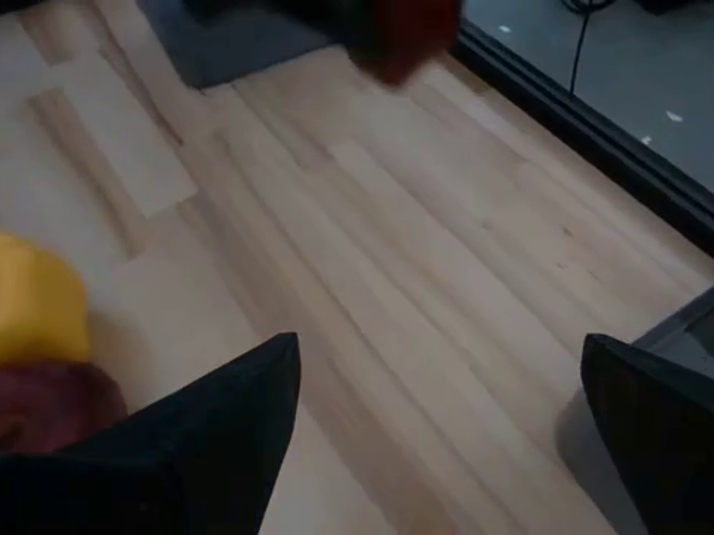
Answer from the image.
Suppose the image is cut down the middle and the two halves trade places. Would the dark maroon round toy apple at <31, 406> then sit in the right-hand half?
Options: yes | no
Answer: yes
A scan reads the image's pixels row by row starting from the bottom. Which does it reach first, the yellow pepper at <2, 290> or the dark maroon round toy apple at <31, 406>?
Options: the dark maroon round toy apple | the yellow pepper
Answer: the dark maroon round toy apple
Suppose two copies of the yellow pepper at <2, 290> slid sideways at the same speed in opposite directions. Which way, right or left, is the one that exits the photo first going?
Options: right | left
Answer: left
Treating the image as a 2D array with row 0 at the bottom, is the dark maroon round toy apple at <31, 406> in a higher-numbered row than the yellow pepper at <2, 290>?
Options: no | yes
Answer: no
